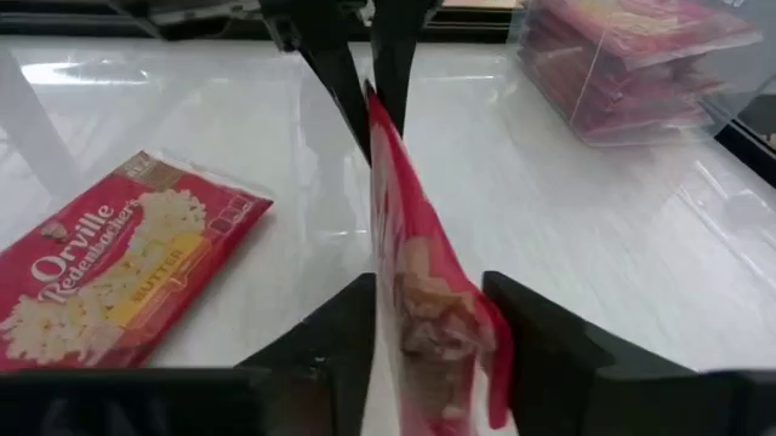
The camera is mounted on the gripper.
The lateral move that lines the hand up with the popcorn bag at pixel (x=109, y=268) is 16.0cm left.
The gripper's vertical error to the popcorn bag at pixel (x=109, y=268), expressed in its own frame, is 4.2cm down.
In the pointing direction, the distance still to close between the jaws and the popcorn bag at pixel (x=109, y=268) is 8.9cm.
